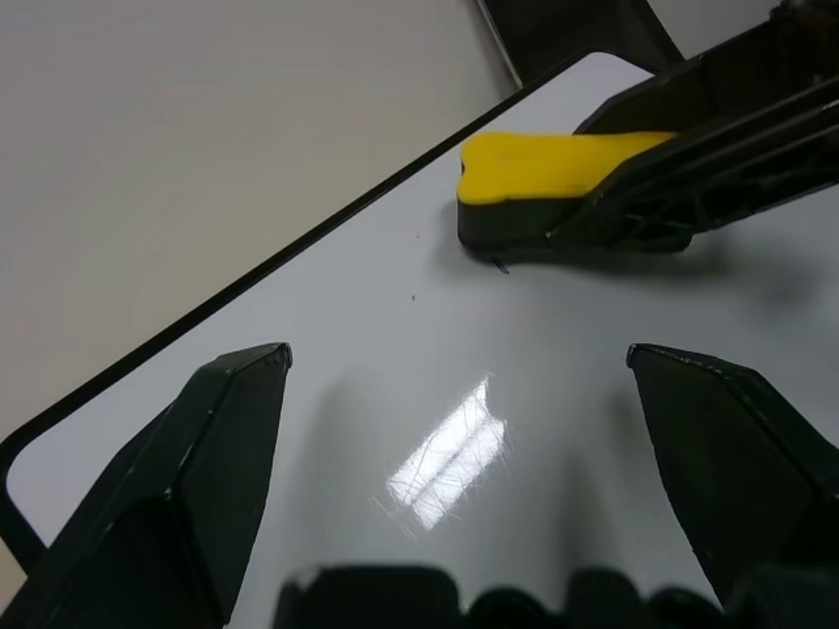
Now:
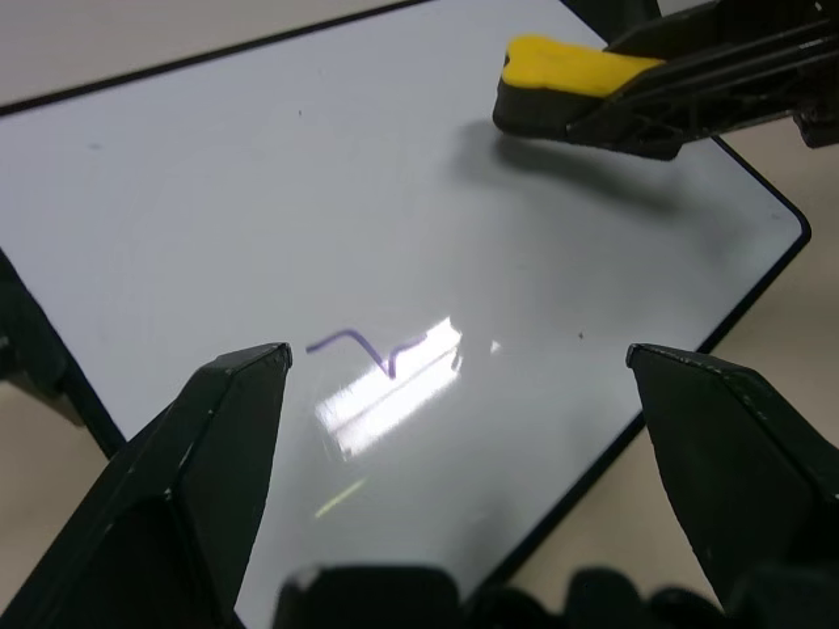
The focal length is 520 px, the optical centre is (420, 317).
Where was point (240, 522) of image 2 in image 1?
on the gripper
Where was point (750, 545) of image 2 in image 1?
on the gripper
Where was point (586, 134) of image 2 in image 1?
moved
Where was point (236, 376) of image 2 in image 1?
on the gripper
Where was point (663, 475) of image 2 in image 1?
on the gripper
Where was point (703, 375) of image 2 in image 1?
on the gripper
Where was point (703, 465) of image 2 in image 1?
on the gripper
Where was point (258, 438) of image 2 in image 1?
on the gripper
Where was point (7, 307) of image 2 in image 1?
out of view
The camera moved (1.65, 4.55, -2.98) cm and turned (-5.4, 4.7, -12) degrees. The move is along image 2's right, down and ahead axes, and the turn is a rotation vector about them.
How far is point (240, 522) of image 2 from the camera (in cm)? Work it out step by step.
Match in image 1: it moves with the camera, so can't triangulate
Depth by eye: about 7.8 cm
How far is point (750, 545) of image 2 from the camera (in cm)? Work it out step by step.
Match in image 1: it moves with the camera, so can't triangulate
Depth by eye: about 6.9 cm
